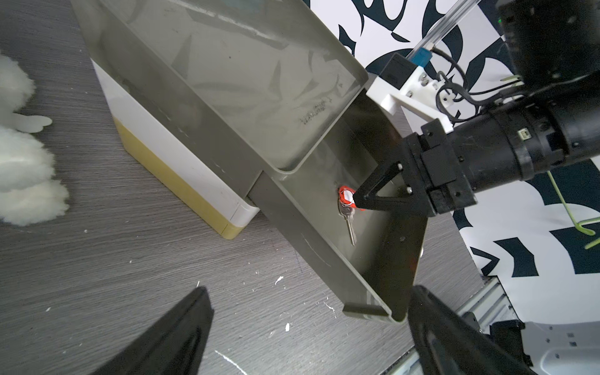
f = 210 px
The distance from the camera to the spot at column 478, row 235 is 0.67 metres.
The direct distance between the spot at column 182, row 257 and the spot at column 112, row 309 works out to 0.08 metres.
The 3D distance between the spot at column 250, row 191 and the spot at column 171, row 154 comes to 0.10 metres.
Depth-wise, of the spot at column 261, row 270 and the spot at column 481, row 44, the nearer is the spot at column 261, row 270.
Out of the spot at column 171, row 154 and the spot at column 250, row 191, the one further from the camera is the spot at column 171, row 154.
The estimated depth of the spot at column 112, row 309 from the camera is 0.23 metres.
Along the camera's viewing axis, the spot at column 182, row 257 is 0.27 metres out.
